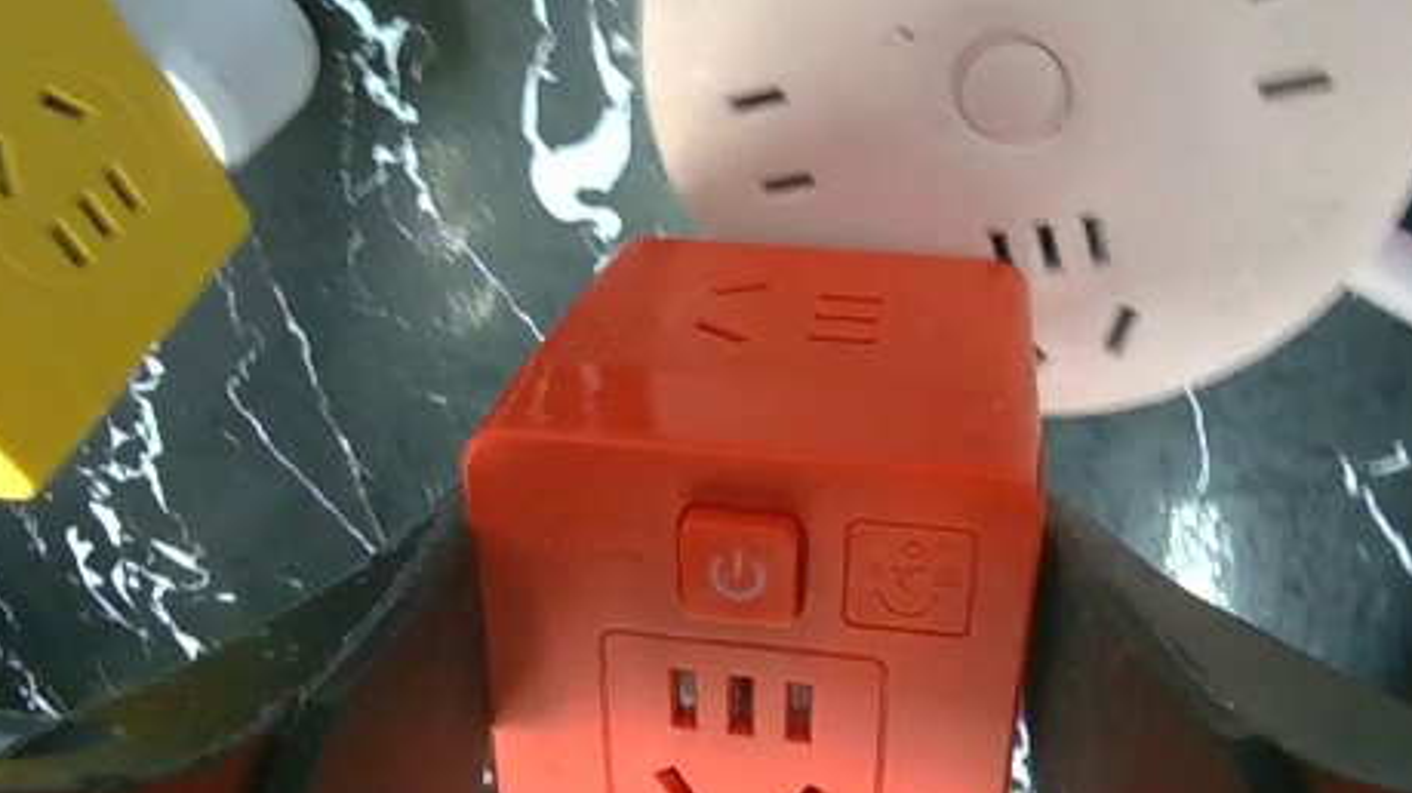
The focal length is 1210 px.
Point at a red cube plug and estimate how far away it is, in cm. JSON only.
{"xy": [755, 502], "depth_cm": 11.7}
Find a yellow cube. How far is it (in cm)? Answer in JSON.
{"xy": [10, 210], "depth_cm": 15.8}
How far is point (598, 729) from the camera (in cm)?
12.9
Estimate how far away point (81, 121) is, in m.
0.168
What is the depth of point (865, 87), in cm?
15.7
